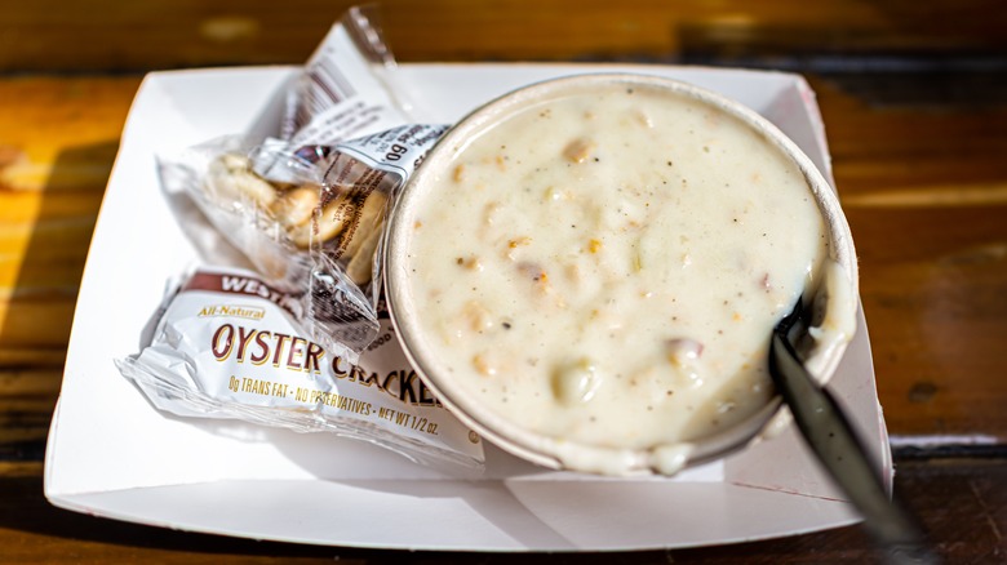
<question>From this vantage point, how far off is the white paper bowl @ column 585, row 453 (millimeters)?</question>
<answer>about 289 mm</answer>
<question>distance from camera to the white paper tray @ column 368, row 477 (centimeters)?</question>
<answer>about 33.2 cm</answer>
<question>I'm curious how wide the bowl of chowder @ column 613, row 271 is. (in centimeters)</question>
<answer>about 10.9 cm</answer>
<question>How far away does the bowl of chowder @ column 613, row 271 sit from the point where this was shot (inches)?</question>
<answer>about 12.2 in</answer>
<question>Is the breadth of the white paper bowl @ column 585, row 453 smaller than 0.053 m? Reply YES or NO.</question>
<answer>NO</answer>
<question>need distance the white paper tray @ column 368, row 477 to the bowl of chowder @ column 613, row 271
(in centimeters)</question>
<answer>about 8.2 cm</answer>
